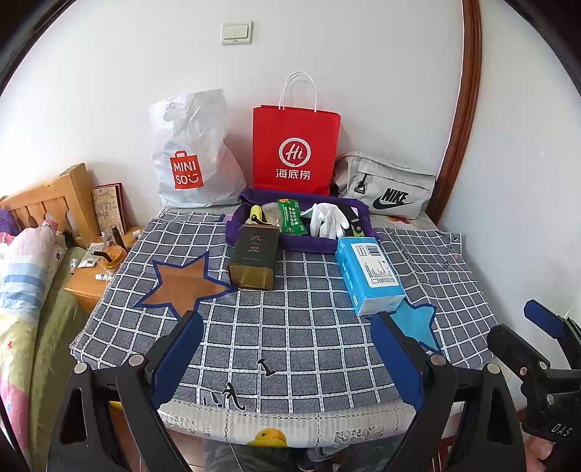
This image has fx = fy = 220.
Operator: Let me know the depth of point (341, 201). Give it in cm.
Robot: Looks like 62.7 cm.
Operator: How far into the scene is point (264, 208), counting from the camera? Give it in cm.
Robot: It's 52.7 cm away.
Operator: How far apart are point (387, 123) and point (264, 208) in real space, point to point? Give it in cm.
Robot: Roughly 51.2 cm in a straight line.
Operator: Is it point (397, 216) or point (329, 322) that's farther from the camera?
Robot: I'd go with point (397, 216).
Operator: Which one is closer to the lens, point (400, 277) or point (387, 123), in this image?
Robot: The nearer one is point (400, 277).
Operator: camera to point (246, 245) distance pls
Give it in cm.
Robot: 39.8 cm or so.
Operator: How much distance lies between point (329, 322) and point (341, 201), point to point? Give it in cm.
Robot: Around 38.7 cm, point to point.
